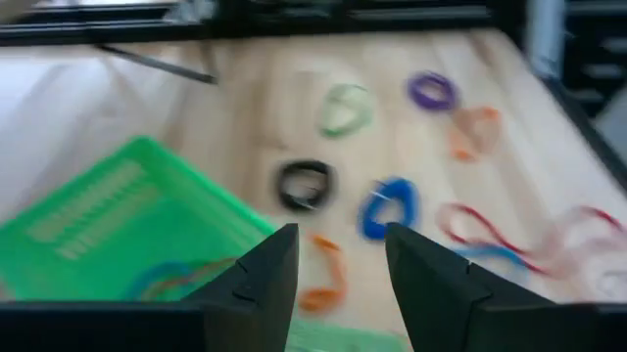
Depth estimate for the point at x=541, y=70, please. Roughly is fine. Tell me briefly. The z-distance from the camera to the point at x=541, y=70 is 36cm.
Could you work out the distance between the point at x=250, y=75 and the point at x=256, y=70? Roughly is fine. Tell me briefly. Taking depth into account, the point at x=250, y=75 and the point at x=256, y=70 are 1cm apart.
Please report the distance between the lens and the point at x=250, y=75. Roughly is fine. Tell me briefly. The z-distance from the camera to the point at x=250, y=75 is 38cm.
Give the 3D distance separating the point at x=252, y=133 and the point at x=271, y=116. Roughly is fine. Tell me briefly. A straight line from the point at x=252, y=133 to the point at x=271, y=116 would be 3cm long.
Tell me the distance from the viewpoint to the point at x=434, y=164. Roughly is fine. Tell me briefly. The z-distance from the camera to the point at x=434, y=164 is 28cm.
distance from camera to the point at x=118, y=202? Roughly is fine. Tell me briefly. In this image, the depth of the point at x=118, y=202 is roughly 24cm.
Is the point at x=271, y=116 less than 44cm out from the lens? yep
